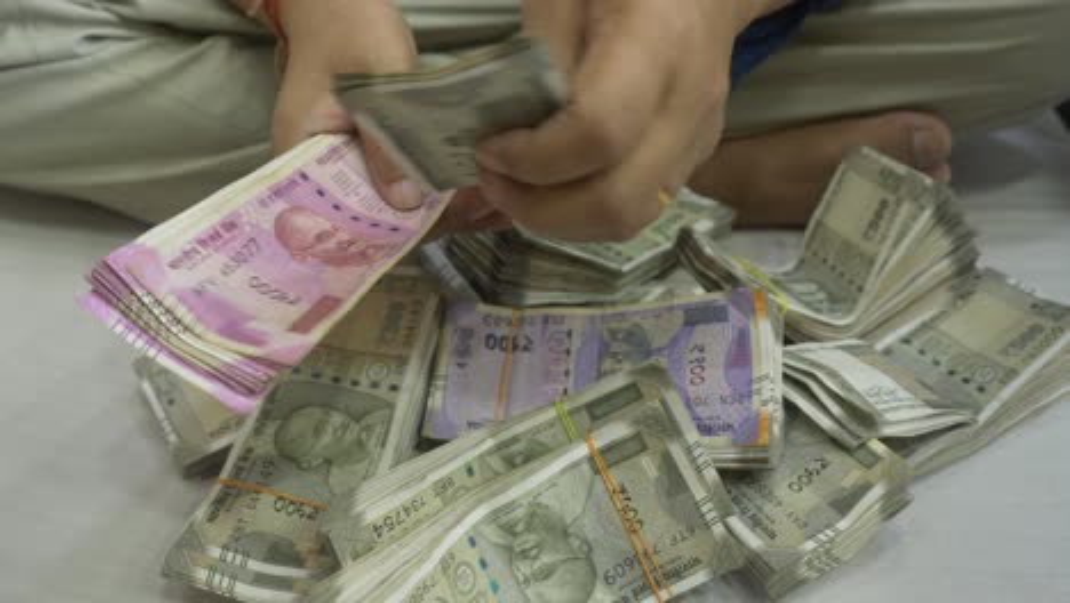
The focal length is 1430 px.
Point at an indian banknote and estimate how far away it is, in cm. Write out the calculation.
Location: (499, 457)
Edges: (330, 531), (673, 384)
Span in pixels = √((673 − 330)² + (531 − 384)²) = 373 px
Physical span ≈ 13.1 cm
Depth = focal length × physical span ÷ span in pixels = 1430 × 13.1 ÷ 373 = 50.2 cm
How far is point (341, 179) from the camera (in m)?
0.533
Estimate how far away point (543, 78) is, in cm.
42.6
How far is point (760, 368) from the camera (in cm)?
53.8
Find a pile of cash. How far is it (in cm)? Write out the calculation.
Location: (607, 346)
Edges: (437, 359), (780, 373)
Span in pixels = √((780 − 437)² + (373 − 359)²) = 343 px
Physical span ≈ 13.2 cm
Depth = focal length × physical span ÷ span in pixels = 1430 × 13.2 ÷ 343 = 55.0 cm
